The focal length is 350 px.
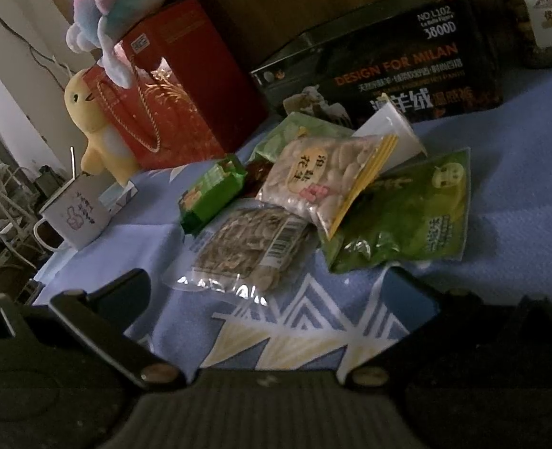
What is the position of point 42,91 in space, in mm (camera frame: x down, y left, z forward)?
(-280, 516, 620)

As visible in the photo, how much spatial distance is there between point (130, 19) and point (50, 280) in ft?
1.229

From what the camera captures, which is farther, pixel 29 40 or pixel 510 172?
pixel 29 40

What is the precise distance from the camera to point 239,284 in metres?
0.201

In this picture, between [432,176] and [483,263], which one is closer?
[483,263]

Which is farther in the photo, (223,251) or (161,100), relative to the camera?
(161,100)

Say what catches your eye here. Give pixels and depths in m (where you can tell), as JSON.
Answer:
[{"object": "peanut packet", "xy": [327, 176], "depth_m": 0.190}, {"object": "black box", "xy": [389, 66], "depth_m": 0.221}, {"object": "clear seed packet", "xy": [250, 252]}, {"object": "green pouch", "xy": [408, 214], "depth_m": 0.162}]

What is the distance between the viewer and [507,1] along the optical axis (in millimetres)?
184

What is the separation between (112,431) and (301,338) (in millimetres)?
120

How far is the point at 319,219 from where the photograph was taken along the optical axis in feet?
0.601

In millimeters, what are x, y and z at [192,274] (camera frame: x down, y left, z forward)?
(35, 57, 240)

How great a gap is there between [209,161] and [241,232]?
20.0cm

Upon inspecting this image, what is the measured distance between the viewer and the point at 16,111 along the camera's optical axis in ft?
2.007

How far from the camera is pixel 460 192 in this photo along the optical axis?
0.494ft

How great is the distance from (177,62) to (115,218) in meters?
0.240

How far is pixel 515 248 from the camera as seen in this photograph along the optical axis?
0.119 metres

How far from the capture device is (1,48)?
536 mm

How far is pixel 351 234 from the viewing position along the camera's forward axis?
6.85 inches
